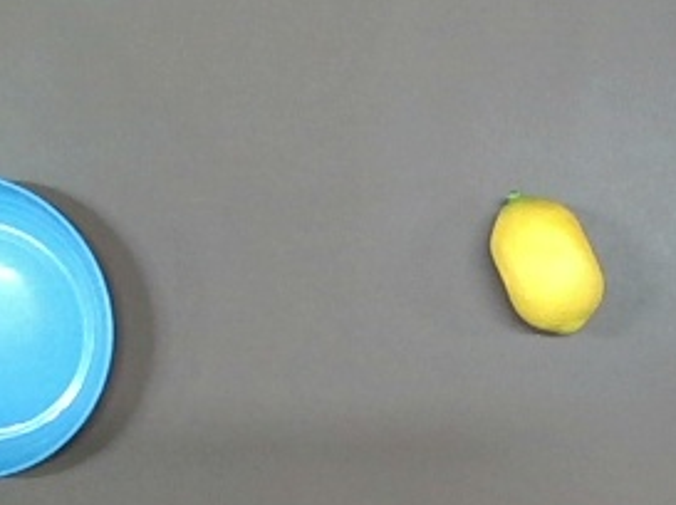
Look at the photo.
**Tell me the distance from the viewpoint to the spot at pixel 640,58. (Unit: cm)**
About 60.5cm from the camera.

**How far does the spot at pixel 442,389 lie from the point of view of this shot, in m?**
Estimated at 0.625m.

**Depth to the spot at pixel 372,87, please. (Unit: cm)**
64.3cm or so.

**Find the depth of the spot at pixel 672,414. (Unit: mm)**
591mm, roughly.

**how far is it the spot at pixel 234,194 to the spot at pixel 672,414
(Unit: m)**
Around 0.321m, point to point.

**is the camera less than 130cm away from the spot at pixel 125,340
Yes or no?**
Yes

